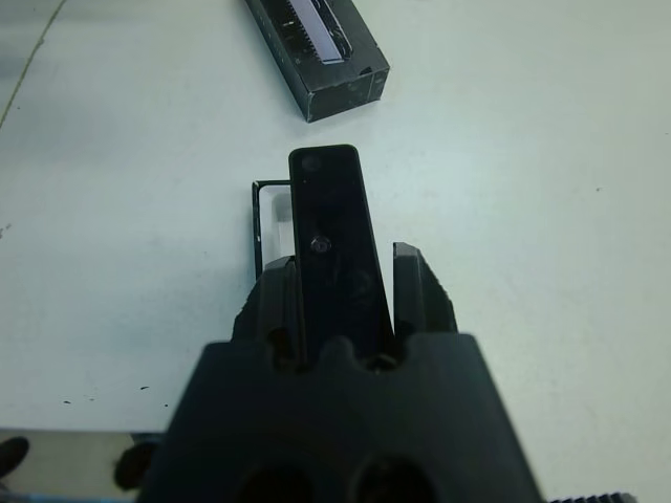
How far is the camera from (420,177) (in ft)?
0.67

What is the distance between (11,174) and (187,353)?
0.14 m

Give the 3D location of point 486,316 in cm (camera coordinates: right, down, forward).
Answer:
(8.5, 2.9, 18.8)

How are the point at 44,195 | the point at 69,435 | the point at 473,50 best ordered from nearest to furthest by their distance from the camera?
the point at 69,435, the point at 44,195, the point at 473,50

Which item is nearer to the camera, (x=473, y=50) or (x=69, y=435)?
(x=69, y=435)

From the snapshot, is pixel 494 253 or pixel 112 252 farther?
pixel 494 253

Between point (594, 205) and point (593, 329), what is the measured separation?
0.283 feet

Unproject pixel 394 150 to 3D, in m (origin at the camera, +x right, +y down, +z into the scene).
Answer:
(0.032, -0.078, 0.205)

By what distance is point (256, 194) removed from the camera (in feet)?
0.54

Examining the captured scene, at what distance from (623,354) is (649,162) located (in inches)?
5.90

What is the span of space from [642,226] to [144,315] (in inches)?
12.80

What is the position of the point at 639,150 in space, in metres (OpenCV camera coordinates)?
(0.223, -0.090, 0.231)

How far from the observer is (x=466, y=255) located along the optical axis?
0.20 meters

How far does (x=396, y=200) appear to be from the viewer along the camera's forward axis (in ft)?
0.65

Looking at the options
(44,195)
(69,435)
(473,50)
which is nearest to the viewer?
(69,435)

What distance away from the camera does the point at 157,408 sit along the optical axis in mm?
156

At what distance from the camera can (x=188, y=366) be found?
162 millimetres

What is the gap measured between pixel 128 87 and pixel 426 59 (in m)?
0.20

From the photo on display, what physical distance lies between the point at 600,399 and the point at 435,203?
0.16 metres

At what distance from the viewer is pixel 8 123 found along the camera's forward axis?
174 millimetres

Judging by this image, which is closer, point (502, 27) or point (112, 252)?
point (112, 252)

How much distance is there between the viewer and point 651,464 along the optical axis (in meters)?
0.18

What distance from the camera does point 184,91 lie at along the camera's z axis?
0.634ft
